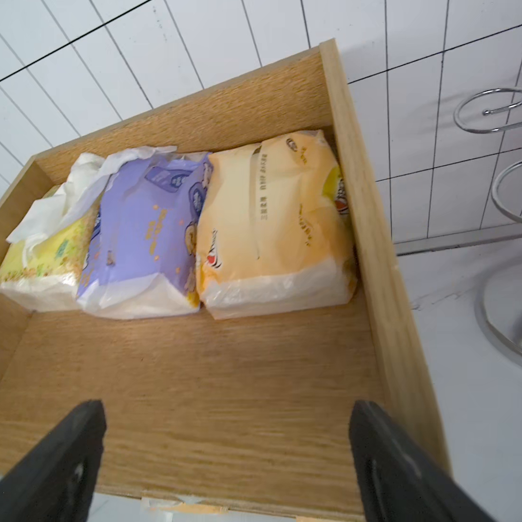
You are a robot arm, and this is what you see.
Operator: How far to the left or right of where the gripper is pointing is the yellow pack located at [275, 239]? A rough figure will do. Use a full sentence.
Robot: The off-center distance of the yellow pack located at [275, 239] from the gripper centerline is 27 mm right.
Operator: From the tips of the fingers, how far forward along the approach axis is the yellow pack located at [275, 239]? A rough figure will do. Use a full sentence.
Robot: In the pointing direction, the distance still to close between the jaws and the yellow pack located at [275, 239] is 115 mm.
